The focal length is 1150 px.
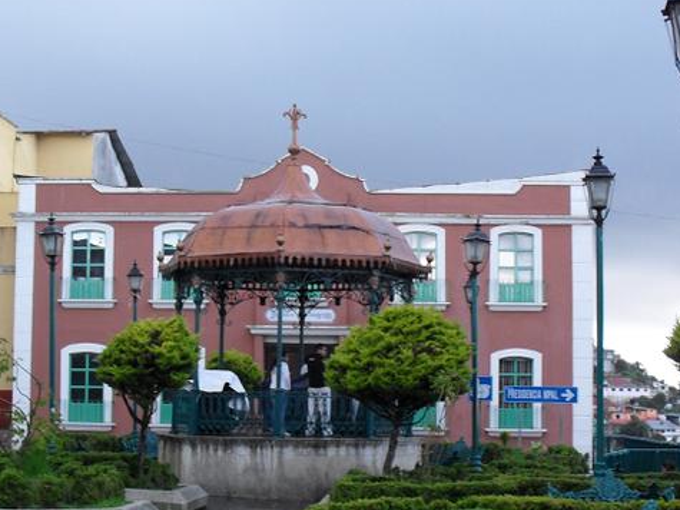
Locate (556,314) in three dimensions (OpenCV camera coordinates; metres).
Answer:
(5.72, 1.58, 30.67)

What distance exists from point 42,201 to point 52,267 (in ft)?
34.1

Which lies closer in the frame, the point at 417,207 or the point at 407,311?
the point at 407,311

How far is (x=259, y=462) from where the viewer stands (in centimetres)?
1835

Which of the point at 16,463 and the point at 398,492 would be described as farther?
the point at 16,463

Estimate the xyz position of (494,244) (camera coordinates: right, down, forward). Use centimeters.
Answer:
(409, -28, 3074)

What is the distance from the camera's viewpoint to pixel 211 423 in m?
19.3

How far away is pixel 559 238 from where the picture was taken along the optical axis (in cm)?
3079

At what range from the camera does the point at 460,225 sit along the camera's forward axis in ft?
101

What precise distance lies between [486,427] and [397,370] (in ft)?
51.1

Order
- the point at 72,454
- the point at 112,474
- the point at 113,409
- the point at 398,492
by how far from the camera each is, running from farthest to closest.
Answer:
the point at 113,409
the point at 72,454
the point at 112,474
the point at 398,492

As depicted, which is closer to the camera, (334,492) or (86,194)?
(334,492)

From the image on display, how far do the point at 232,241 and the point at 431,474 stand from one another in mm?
5429

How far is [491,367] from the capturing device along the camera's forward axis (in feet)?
100.0

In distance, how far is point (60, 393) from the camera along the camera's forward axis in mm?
30660

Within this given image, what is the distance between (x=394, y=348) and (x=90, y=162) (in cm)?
2565

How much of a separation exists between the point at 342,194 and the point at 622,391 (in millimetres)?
52929

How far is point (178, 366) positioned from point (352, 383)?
9.53 ft

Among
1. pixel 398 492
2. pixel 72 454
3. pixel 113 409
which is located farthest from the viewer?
pixel 113 409

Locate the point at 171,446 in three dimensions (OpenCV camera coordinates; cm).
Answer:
(-286, 323, 1925)

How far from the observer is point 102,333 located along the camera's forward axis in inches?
1226

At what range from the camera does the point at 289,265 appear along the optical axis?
60.1 feet

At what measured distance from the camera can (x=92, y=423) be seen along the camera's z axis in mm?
30491
